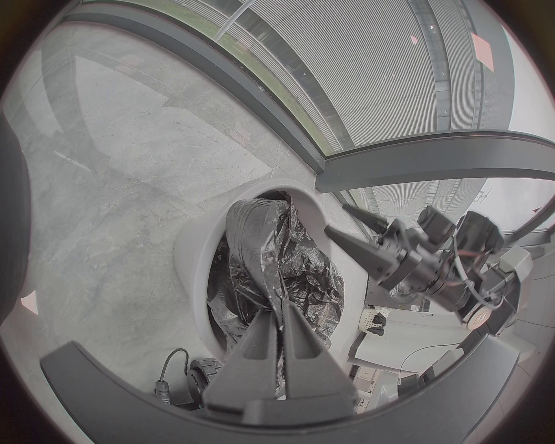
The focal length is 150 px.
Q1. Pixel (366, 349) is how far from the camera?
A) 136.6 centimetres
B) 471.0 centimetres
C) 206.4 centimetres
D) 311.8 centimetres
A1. A

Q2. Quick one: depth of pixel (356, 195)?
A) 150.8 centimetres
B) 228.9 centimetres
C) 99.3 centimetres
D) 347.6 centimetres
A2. C

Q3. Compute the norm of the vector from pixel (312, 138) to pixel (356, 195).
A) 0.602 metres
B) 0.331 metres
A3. A

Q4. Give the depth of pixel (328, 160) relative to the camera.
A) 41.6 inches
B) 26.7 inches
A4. B

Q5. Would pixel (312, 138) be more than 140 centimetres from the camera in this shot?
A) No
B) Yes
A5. A

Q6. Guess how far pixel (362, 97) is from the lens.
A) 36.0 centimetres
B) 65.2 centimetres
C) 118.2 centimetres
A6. A

